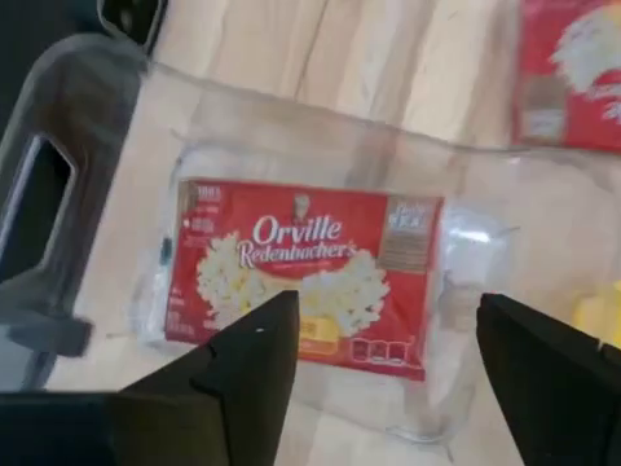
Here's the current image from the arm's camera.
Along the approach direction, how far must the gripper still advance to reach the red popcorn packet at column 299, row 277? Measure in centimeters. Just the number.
12.3
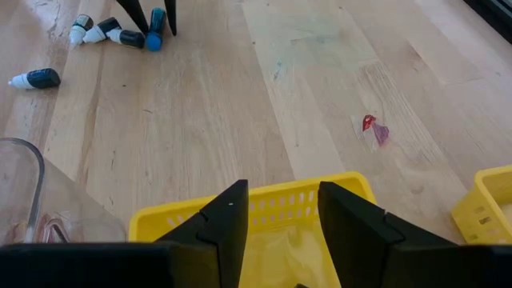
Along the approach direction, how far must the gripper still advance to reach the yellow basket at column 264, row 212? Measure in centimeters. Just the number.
6.5
